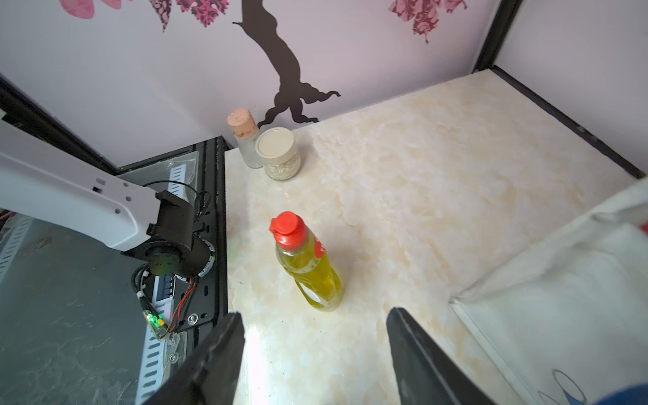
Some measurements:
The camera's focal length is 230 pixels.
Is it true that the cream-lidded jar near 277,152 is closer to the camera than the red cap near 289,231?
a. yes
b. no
b.
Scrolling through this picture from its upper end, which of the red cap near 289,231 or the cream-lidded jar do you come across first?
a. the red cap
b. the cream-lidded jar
b.
